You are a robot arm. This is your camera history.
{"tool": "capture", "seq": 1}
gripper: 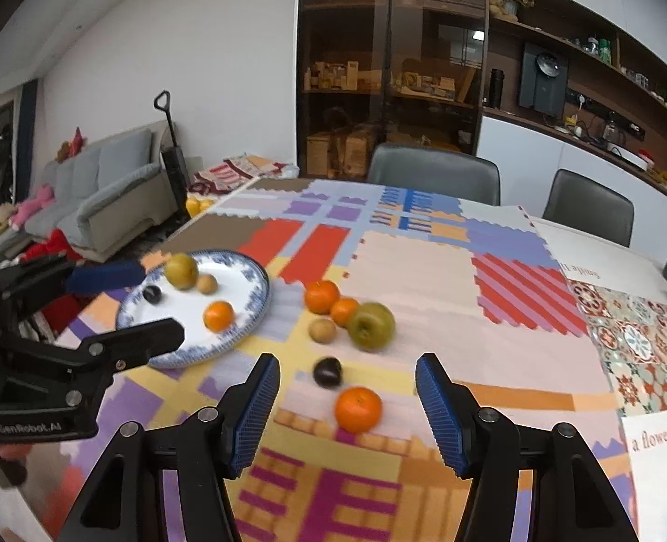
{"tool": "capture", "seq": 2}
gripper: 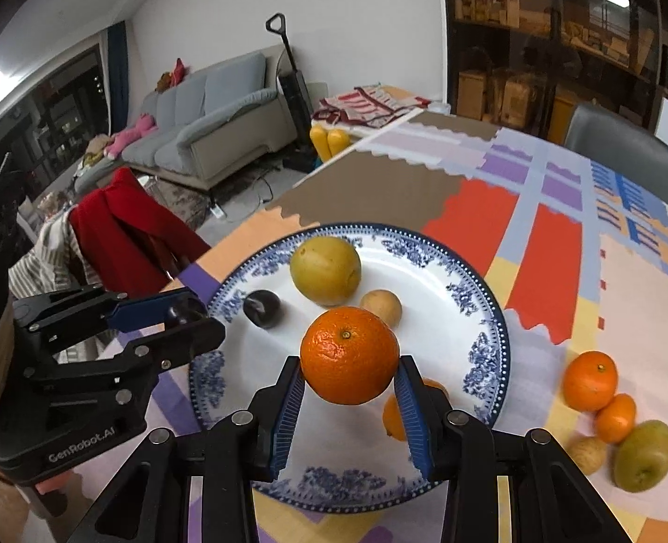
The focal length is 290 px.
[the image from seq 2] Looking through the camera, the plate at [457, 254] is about 0.21 m away.
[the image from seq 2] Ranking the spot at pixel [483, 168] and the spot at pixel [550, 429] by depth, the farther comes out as the spot at pixel [483, 168].
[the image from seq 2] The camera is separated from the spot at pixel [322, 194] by 0.32 m.
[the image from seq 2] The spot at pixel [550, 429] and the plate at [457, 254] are 0.15 m apart.
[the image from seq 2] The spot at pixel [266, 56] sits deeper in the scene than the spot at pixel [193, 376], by 1.41 m.
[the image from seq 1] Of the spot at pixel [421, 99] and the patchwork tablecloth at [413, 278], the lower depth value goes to the patchwork tablecloth at [413, 278].
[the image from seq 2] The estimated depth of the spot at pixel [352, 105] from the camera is 1.21 m.
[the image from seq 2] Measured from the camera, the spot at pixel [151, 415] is 0.17 m away.
